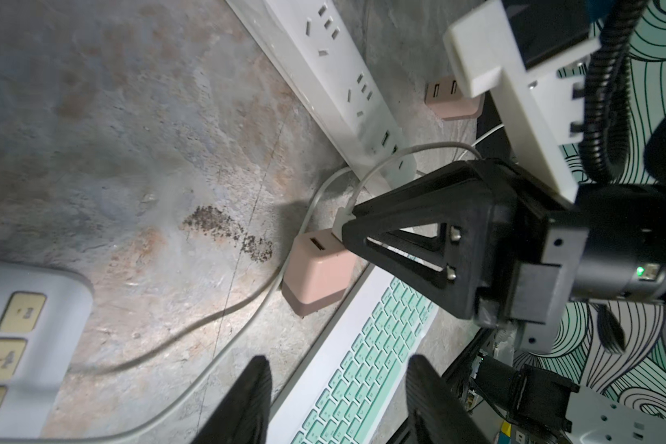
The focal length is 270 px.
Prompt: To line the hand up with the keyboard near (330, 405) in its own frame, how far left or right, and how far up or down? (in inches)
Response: Move the gripper 0.2 inches left and 6.1 inches down.

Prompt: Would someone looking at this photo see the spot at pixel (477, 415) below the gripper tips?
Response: Yes.

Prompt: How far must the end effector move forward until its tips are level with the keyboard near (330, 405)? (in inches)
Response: Around 3.0 inches forward.

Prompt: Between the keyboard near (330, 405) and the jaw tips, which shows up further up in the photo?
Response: The jaw tips are further up in the photo.

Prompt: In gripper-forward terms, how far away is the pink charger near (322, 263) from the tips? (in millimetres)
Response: The pink charger near (322, 263): 71 millimetres.

